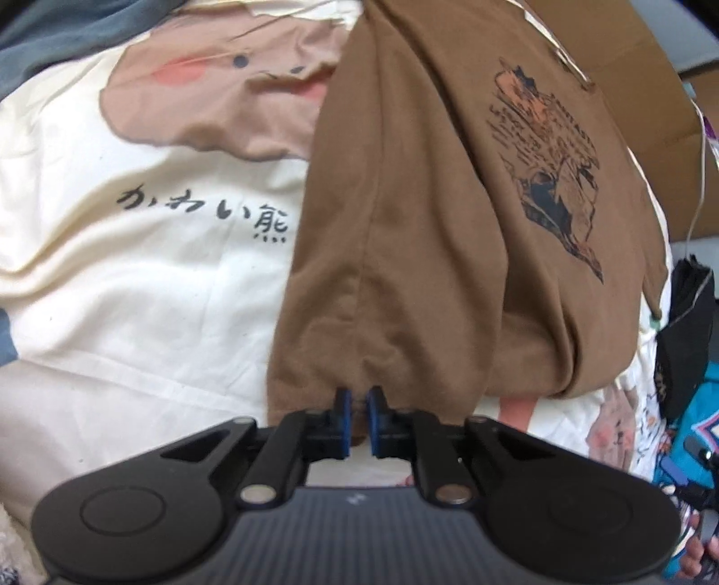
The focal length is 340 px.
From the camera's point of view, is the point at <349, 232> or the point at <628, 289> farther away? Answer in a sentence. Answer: The point at <628, 289> sits farther back.
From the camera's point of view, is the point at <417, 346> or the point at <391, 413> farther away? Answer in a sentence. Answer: The point at <417, 346> sits farther back.
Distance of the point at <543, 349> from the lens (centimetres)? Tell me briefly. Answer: Close to 19.3 centimeters.
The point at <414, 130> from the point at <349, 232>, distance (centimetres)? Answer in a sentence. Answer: I'd say 9.3 centimeters.
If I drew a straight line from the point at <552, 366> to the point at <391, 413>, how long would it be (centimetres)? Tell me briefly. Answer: Approximately 15.0 centimeters.
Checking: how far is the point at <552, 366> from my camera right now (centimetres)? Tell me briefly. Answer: About 19.5 centimeters.
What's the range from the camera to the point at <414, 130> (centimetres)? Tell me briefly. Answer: Somewhere near 19.6 centimeters.
